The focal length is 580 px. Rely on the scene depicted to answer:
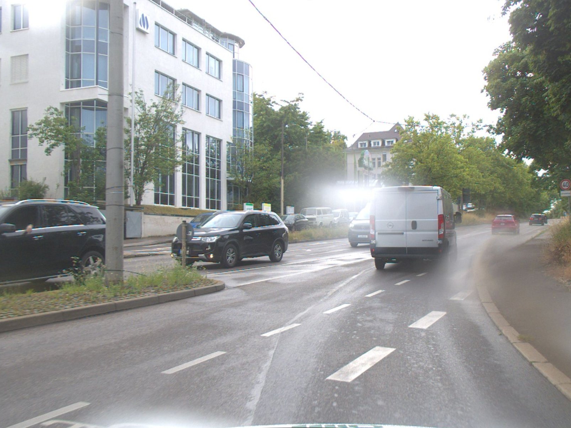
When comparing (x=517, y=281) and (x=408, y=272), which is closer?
(x=517, y=281)

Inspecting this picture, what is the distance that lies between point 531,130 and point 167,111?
22454 millimetres

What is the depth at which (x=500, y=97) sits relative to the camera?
24.6 metres

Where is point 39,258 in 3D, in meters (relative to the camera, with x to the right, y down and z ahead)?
(-4.74, 0.81, 11.31)

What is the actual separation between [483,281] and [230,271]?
644cm

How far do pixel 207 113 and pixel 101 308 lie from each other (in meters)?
41.7

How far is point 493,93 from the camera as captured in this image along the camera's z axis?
23741 millimetres

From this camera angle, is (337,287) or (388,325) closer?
(388,325)

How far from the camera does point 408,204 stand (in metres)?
14.8

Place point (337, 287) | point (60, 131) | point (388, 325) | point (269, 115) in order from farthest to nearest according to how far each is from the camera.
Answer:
1. point (269, 115)
2. point (60, 131)
3. point (337, 287)
4. point (388, 325)

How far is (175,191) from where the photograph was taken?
4465 cm

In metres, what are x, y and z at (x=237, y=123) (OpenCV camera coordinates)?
(-4.54, -8.19, 55.19)

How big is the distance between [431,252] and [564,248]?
3.27m

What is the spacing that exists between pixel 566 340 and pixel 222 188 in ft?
149

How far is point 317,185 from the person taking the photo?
63.6 m

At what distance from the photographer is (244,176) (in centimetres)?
5238

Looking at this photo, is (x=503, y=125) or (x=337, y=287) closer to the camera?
(x=337, y=287)

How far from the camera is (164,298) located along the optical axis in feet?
33.4

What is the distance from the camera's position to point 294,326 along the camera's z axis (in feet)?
26.5

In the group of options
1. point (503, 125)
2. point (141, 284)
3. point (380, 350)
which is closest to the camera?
point (380, 350)

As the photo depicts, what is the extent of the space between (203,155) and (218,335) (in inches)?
1641

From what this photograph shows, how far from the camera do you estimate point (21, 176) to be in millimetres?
39213

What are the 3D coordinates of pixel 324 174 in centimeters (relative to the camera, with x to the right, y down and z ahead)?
(414, -399, 6094)
